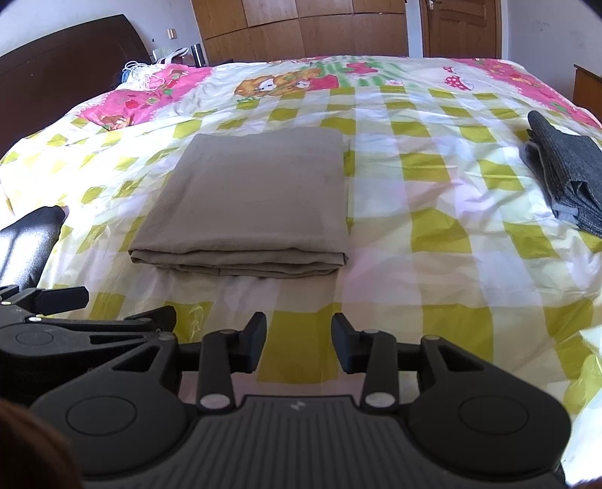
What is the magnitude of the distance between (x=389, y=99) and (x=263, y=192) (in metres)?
0.384

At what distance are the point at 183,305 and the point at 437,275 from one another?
0.686 ft

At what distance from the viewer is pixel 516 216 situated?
232 millimetres

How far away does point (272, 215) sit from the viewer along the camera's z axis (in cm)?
23.3

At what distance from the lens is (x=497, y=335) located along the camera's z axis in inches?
5.99

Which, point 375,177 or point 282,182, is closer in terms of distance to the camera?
point 282,182

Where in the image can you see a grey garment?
(564, 177)

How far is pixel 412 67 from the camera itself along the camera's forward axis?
0.664 m

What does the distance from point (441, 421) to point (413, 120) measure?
17.73 inches

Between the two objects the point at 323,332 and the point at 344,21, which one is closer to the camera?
the point at 323,332

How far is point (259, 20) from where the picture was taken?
1.631 meters

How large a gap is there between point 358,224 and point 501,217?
0.159 m

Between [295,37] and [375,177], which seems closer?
[375,177]

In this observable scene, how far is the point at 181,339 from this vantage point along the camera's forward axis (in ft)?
0.656

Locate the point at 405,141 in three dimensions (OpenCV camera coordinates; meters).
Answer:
(0.149, -0.152, 0.342)

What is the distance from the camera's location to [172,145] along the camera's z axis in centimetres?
49.7

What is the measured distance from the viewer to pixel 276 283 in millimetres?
224

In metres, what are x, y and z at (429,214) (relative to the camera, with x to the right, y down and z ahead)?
(0.128, -0.037, 0.247)
